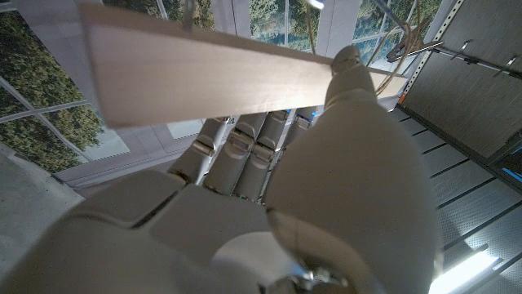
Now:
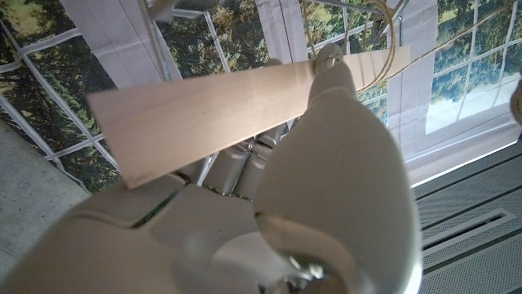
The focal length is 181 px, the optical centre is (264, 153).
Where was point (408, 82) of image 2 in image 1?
[333, 41]
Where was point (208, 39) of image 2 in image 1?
out of view
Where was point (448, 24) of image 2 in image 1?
out of view
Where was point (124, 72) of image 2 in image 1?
out of view
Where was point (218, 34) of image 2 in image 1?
out of view
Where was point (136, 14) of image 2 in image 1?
out of view
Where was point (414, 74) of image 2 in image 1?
[339, 35]
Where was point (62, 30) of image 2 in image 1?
out of view
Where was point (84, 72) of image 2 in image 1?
out of view
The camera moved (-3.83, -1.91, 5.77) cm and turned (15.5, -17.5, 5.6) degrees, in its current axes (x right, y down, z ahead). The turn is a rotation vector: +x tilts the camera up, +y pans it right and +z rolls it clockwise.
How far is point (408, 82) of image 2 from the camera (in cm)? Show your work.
Same point in image 1: (333, 41)
Lens distortion: small, but non-square pixels can throw off triangulation
Depth ≈ 57.5 cm
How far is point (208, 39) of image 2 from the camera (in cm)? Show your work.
Same point in image 1: out of view, so can't triangulate
Depth ≈ 44.2 cm
